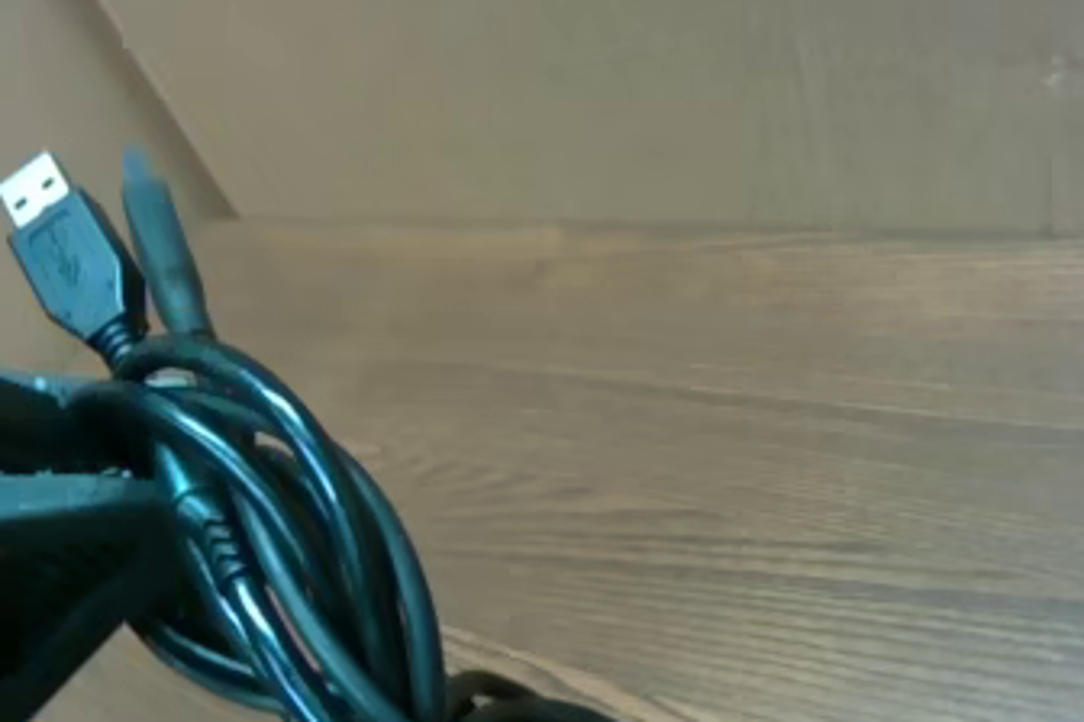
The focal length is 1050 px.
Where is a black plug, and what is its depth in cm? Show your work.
Position in the image: (66, 243)
Edges: (34, 287), (115, 235)
Apparent span = √((115 - 34)² + (287 - 235)²) = 96 px
True span ≈ 1.8 cm
Distance from the camera = focal length × true span / apparent span = 1050 × 1.8 / 96 = 19.7 cm
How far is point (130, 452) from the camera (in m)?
0.172
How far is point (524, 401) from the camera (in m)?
0.750
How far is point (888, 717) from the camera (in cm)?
49.6
